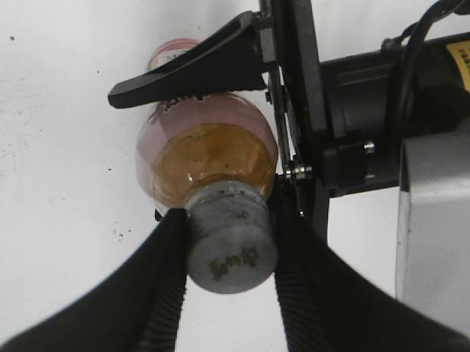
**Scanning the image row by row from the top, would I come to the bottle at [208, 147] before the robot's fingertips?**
Yes.

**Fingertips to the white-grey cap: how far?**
About 0.017 m.

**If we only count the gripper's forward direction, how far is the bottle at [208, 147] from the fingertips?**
The bottle: 0.022 m.

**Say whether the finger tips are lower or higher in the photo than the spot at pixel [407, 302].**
The finger tips are higher in the photo.

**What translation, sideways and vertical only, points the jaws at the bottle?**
Just 0.009 m to the left and 0.024 m up.

